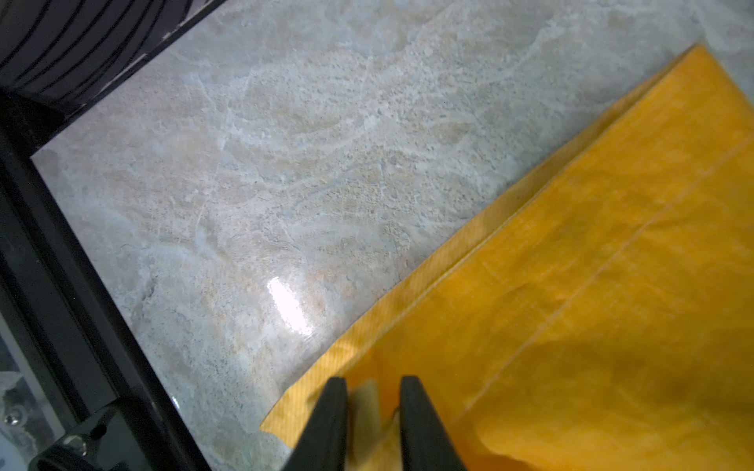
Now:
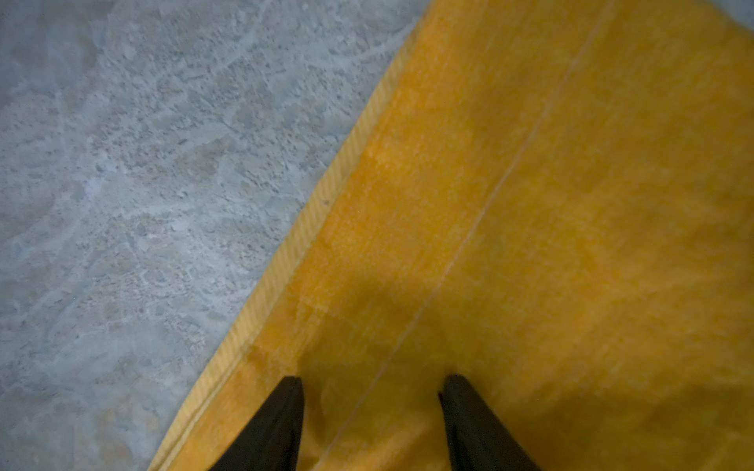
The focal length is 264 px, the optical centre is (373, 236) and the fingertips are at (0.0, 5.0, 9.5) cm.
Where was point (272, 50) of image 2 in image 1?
[520, 84]
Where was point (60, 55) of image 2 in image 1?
[381, 35]
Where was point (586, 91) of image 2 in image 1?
[709, 191]
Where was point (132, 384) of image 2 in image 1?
[345, 259]
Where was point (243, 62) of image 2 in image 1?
[499, 84]
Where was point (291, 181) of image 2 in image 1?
[505, 165]
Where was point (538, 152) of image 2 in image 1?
[672, 217]
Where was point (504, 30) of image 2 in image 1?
[667, 142]
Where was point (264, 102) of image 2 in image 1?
[504, 112]
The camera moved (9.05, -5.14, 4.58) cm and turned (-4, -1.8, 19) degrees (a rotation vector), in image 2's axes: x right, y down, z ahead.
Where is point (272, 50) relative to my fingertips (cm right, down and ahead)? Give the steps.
Same point in image 1: (520, 84)
Lens distortion: small
Corrected for the turn = (520, 84) rotated by (4, 1.8, -19) degrees = (474, 11)
Shift in x = 474 - 272 = 202 px
Pixels from centre = 474 - 373 = 101 px
Depth = (focal length * move right - pixels from centre * move ahead) / shift = (264 * 9.05 - 101 * 4.58) / 202 = (2389.2 - 462.58) / 202 = 1926.62 / 202 = 9.5 cm
Right of the camera ≈ -3.7 cm
Down from the camera ≈ -6.3 cm
From the fingertips = (right, down, depth) - fingertips = (-3.7, -6.3, 9.5) - (0.0, 5.0, 9.5) = (-3.7, -11.3, 0.0) cm
Would closing now pinch that exact spot? no
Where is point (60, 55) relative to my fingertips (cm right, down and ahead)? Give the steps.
Same point in image 1: (381, 35)
Lens distortion: small
Corrected for the turn = (381, 35) rotated by (4, 1.8, -19) degrees = (317, 13)
Shift in x = 317 - 60 = 257 px
Pixels from centre = 317 - 373 = -56 px
Depth = (focal length * move right - pixels from centre * move ahead) / shift = (264 * 9.05 - (-56) * 4.58) / 257 = (2389.2 - (-256.48)) / 257 = 2645.68 / 257 = 10.3 cm
Right of the camera ≈ -12.2 cm
Down from the camera ≈ -6.7 cm
From the fingertips = (right, down, depth) - fingertips = (-12.2, -6.7, 10.3) - (0.0, 5.0, 9.5) = (-12.2, -11.7, 0.8) cm
Would closing now pinch that exact spot? no
